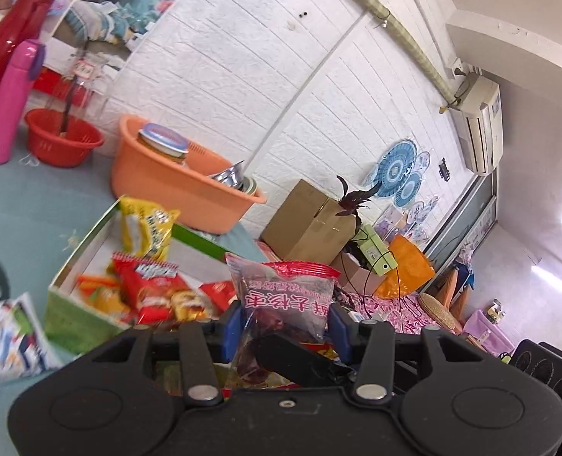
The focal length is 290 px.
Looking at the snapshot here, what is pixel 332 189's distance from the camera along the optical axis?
1041mm

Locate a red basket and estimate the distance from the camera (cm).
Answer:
(65, 141), 34.8 cm

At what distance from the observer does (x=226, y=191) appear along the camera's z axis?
485mm

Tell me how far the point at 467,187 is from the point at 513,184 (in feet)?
1.865

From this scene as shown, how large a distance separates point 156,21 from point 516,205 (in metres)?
3.046

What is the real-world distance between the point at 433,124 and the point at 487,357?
4.493 ft

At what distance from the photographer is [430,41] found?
821mm

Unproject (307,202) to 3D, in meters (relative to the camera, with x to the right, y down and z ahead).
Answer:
(0.083, -0.082, 0.888)

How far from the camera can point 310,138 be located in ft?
2.791

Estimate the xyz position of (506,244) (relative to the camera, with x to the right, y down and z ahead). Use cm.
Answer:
(282.8, 17.4, 275.3)

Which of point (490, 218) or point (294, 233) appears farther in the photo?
point (490, 218)

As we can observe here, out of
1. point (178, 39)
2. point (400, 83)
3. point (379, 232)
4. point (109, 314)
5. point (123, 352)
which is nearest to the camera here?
point (123, 352)

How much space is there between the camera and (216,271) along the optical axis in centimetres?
39.8

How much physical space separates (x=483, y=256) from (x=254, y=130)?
3481 mm

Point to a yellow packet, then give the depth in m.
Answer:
[146,229], 0.300 m

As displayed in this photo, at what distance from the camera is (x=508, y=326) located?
2444 millimetres

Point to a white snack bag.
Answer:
(8, 343)

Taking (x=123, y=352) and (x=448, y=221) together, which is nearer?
(x=123, y=352)

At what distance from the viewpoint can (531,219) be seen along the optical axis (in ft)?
6.520

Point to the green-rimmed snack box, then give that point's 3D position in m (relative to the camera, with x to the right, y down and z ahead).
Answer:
[77,320], at (-0.153, 0.067, 0.165)

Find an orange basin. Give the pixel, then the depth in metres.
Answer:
[173, 187], 0.437 metres

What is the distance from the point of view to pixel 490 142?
1217 millimetres

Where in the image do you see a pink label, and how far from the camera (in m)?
(286, 299), 0.146 m
